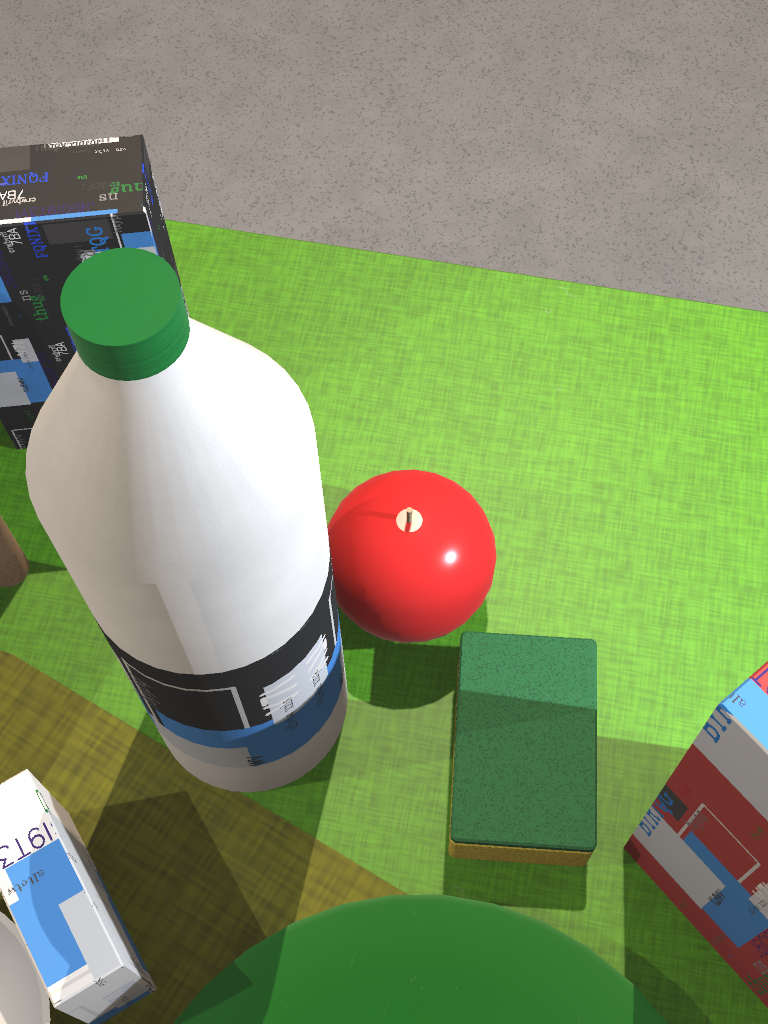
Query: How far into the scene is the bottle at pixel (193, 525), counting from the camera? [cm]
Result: ~36.9 cm
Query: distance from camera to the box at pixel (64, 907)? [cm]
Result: ~49.4 cm
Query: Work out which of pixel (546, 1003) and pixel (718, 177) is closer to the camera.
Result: Pixel (546, 1003)
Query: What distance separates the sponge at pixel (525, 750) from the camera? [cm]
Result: ~55.7 cm
